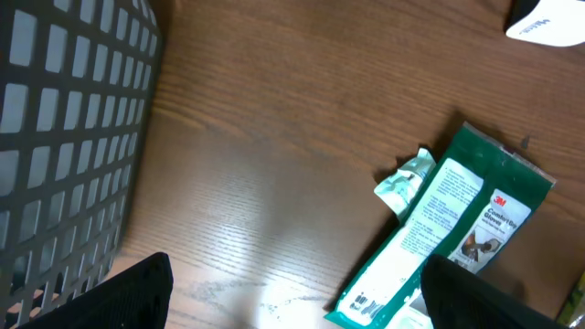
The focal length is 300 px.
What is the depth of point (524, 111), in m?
0.37
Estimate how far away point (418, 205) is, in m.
0.34
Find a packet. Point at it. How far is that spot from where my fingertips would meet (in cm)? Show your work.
Where the fingertips would meet: at (290, 270), depth: about 9.5 cm
Packet: at (397, 190), depth: about 36.0 cm
Ahead = object depth - fingertip depth = 36.0 - 9.5 = 26.5 cm
Right of the fingertips: about 12.6 cm
Down from the fingertips: about -0.3 cm
Total distance = sqrt(ahead^2 + right^2 + down^2) = sqrt(26.5^2 + 12.6^2 + (-0.3)^2) = 29.3 cm
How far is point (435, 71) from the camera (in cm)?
36.2
